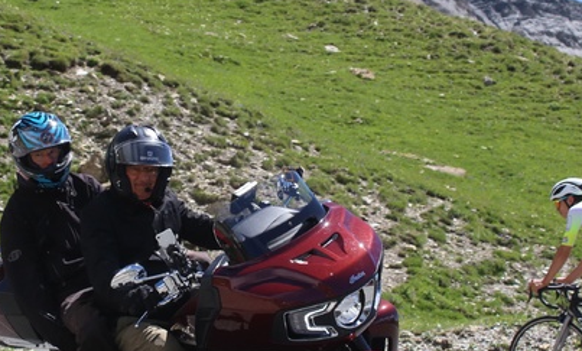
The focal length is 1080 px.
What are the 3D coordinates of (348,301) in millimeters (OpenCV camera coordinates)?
(306, 670, 5766)

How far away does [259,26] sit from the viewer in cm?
5489

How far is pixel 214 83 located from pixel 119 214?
3617cm

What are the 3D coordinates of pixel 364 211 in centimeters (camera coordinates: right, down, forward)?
(198, 98, 2933)

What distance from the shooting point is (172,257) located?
20.9 ft

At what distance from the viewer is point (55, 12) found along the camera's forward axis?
51034 mm

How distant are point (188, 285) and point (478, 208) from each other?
2589 cm

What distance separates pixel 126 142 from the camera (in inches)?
252

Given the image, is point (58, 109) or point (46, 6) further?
point (46, 6)

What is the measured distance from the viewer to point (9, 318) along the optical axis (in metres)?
7.16

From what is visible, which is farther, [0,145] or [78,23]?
[78,23]

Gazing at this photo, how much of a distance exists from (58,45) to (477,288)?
58.8 feet

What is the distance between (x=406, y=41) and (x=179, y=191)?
3086cm

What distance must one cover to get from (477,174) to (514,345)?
1007 inches

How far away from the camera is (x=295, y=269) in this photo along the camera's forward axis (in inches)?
223

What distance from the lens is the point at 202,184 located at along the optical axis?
28255 millimetres

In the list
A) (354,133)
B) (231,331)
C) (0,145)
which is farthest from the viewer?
(354,133)

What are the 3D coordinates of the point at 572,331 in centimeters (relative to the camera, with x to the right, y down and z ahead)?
(311, 173, 1211)

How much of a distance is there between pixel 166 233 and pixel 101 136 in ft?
78.3

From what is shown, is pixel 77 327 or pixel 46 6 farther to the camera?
pixel 46 6

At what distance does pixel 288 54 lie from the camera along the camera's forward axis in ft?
165

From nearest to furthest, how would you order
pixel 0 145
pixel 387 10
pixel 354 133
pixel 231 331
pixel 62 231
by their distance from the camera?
1. pixel 231 331
2. pixel 62 231
3. pixel 0 145
4. pixel 354 133
5. pixel 387 10

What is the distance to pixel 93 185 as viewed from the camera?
735cm
